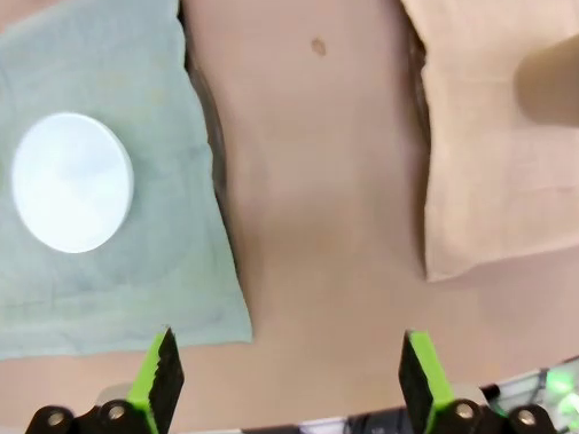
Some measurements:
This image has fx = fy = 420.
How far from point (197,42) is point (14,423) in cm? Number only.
52.6

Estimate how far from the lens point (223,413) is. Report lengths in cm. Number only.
40.2

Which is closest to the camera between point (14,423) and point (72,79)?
point (72,79)

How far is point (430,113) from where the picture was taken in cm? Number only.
30.6

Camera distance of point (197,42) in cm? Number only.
33.3

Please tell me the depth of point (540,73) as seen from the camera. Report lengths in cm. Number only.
26.8

